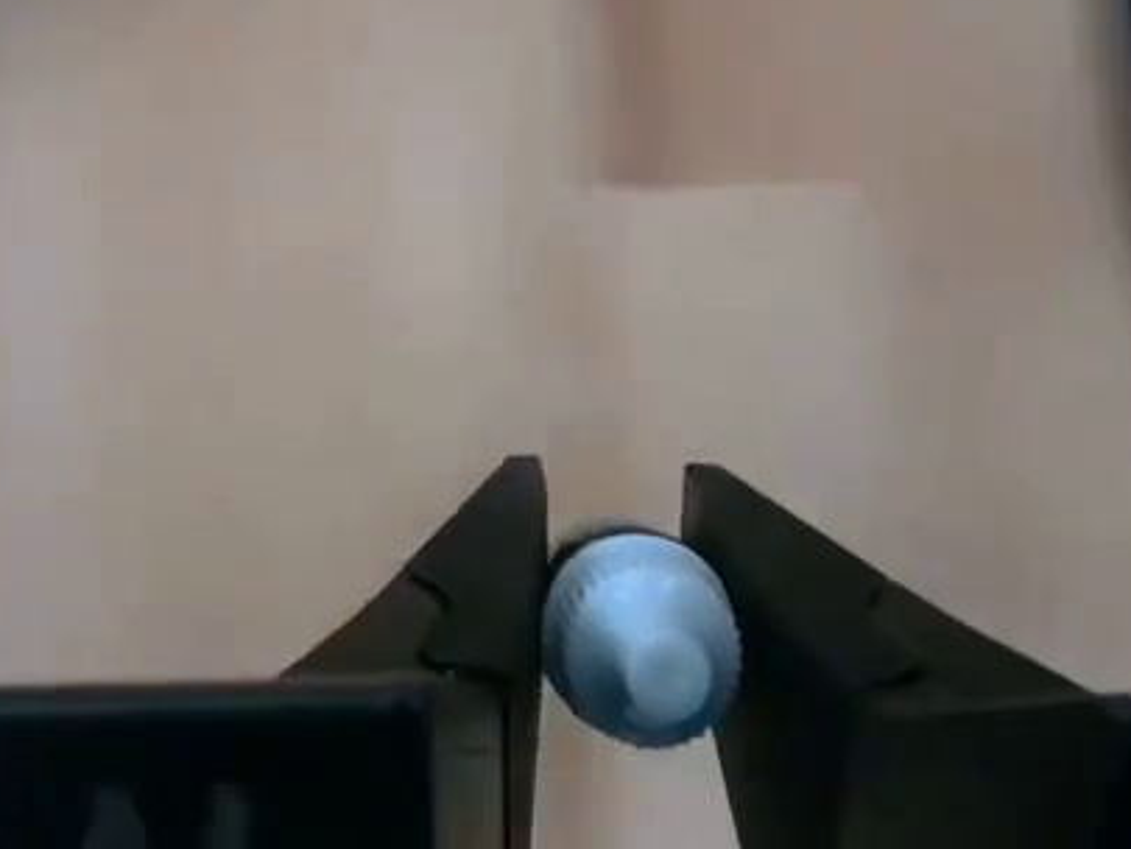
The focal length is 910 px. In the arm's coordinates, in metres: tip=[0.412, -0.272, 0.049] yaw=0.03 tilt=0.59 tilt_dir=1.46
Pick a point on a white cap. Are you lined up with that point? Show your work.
White cap: at (638, 621)
Going straight down, the gripper lands at: (601, 526)
Gap right in the image ≈ -0.006 m, after correcting for the viewing angle (in raw pixels, the point is right of the landing spot)
Gap up in the image ≈ -0.011 m
Image right, in the arm's axes = (cos(yaw), sin(yaw)) = (cos(0.03), sin(0.03)) = (1.000, 0.030)
Image up, in the arm's axes = (-sin(yaw), cos(yaw)) = (-0.030, 1.000)
Move = gap right × image right + gap up × image up = -0.006 × (1.000, 0.030) + (-0.011) × (-0.030, 1.000) = (-0.006, -0.011) m
New position = tip + move = (0.412, -0.272) + (-0.006, -0.011) = (0.406, -0.283) m
Distance to move = √((-0.006)² + (-0.011)²) = 0.013 m
Lined up (within 0.02 m)? 0.013 < 0.02, so yes
